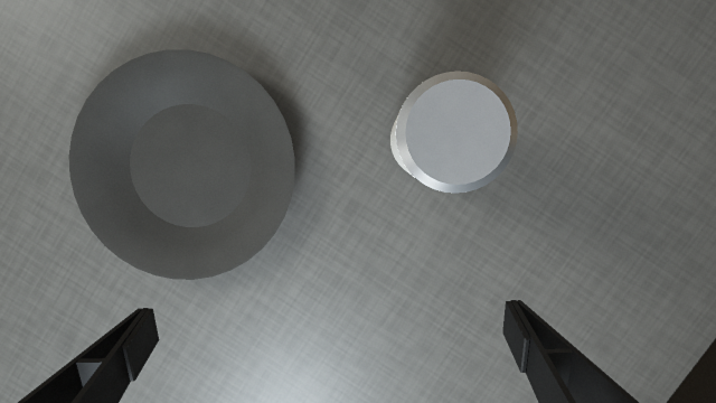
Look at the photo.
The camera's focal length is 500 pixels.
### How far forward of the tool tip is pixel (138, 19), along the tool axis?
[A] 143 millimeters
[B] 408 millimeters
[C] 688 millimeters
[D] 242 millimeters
[D]

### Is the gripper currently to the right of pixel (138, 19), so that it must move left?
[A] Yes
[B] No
[A]

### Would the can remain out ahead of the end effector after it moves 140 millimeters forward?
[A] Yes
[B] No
[B]

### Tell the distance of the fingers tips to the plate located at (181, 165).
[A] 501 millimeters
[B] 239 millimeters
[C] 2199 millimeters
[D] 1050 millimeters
[B]

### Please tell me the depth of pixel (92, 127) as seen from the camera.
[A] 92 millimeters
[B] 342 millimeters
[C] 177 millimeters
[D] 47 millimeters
[B]

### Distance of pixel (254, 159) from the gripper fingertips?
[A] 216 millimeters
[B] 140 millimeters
[A]

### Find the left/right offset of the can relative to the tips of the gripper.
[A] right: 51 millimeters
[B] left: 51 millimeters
[A]

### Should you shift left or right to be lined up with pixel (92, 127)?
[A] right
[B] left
[B]

